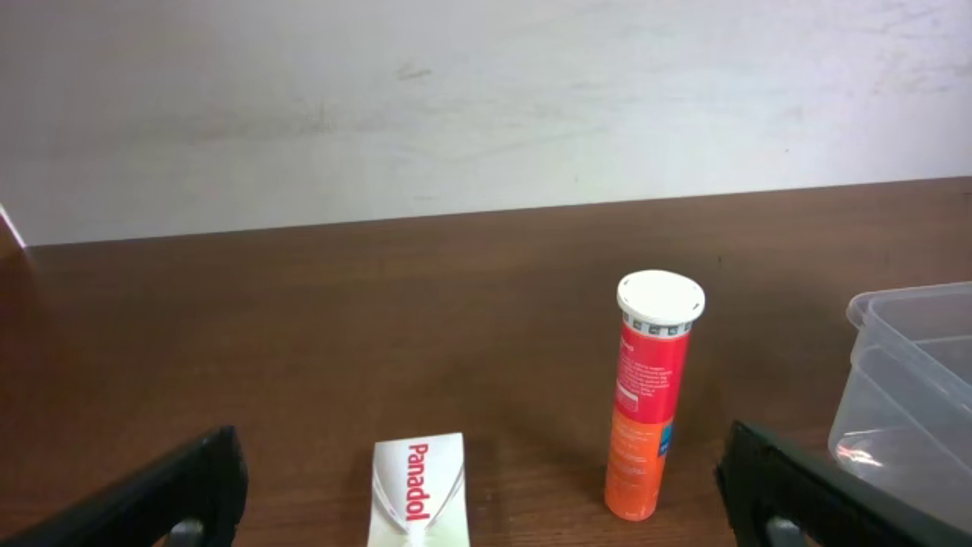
Imagine wiping the image blank with a sideways stroke beginning at the left border. Does the white cap at (x=659, y=297) vanish ahead of the centre point?
no
Which way, right or left, should a helper shove the white cap at (x=659, y=297), as seen by the camera, so the gap between it and the gripper shrinks?
left
